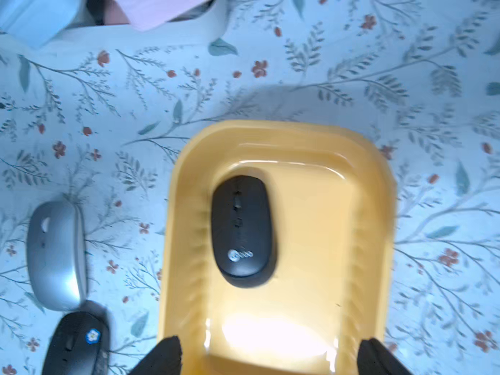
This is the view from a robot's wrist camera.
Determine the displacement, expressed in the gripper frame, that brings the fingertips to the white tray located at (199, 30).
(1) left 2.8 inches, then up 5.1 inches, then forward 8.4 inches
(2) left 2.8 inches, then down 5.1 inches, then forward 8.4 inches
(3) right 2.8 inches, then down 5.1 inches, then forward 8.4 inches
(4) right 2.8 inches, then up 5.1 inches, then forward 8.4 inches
(1) left 2.8 inches, then up 5.1 inches, then forward 8.4 inches
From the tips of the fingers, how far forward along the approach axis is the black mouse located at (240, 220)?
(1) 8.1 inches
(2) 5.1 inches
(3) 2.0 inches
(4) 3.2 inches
(2) 5.1 inches
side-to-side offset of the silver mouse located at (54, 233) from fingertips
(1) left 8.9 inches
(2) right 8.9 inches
(1) left 8.9 inches
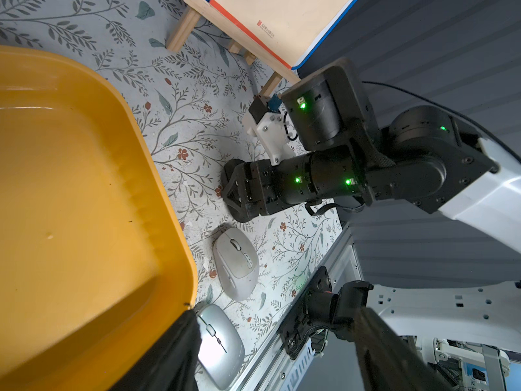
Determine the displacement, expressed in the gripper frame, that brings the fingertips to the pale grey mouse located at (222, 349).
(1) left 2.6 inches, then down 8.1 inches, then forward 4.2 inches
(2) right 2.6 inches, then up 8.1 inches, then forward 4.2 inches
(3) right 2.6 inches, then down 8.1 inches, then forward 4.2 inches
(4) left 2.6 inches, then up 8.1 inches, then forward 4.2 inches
(1) left 2.6 inches, then down 8.1 inches, then forward 4.2 inches
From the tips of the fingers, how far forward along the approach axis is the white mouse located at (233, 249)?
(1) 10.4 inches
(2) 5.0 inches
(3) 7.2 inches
(3) 7.2 inches
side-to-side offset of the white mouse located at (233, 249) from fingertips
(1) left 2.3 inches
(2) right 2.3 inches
(1) left 2.3 inches
